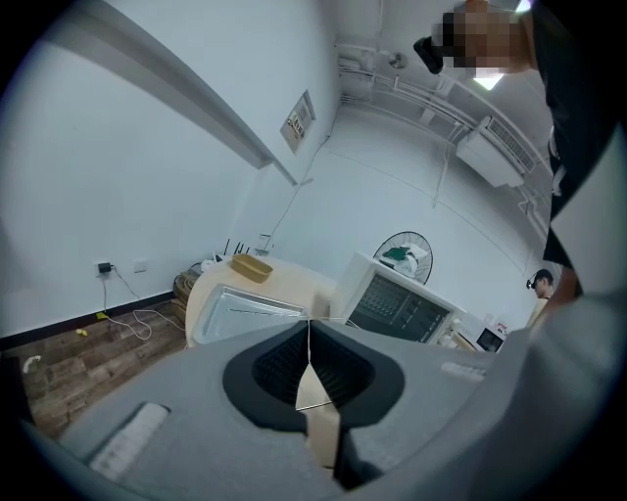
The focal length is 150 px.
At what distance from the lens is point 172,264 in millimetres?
900

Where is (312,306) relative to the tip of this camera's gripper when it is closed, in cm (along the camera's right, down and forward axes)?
(0.3, 17.9, 45.4)

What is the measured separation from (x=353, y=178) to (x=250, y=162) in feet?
4.250

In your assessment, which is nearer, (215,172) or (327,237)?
(215,172)

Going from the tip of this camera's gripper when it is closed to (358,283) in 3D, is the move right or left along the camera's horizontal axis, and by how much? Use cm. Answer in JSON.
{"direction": "right", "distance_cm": 13.2}

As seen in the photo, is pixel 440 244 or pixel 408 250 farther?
pixel 440 244

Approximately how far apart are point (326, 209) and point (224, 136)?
1.395m

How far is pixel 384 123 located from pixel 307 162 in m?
1.348

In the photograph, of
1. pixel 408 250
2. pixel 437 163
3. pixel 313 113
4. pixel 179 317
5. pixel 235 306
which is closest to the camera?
pixel 235 306

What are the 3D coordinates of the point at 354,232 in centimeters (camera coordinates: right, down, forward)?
(57.4, -20.6, 184.0)

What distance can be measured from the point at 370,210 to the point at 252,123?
1.584 metres

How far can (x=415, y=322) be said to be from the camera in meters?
0.485

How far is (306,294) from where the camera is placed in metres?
0.650

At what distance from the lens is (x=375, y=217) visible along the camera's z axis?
1777mm

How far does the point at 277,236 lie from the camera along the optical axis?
2043 millimetres

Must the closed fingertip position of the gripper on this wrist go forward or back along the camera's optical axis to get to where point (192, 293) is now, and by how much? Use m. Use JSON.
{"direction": "forward", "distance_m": 0.213}

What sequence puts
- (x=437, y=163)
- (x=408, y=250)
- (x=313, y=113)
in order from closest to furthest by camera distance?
(x=408, y=250) < (x=313, y=113) < (x=437, y=163)

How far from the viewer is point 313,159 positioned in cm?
188.6

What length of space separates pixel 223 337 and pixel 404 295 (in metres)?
0.716

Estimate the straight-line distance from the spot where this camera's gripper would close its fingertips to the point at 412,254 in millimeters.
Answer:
475

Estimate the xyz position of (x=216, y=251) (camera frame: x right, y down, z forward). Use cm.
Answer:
(-90.5, 3.4, 130.4)

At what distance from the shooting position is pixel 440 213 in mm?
1575

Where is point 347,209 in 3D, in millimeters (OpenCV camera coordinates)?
(492, -501, 1851)

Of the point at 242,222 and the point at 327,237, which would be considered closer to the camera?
the point at 242,222

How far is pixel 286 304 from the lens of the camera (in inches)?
18.47

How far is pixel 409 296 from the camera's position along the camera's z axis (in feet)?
1.976

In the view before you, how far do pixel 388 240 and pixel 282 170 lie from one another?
130.5cm
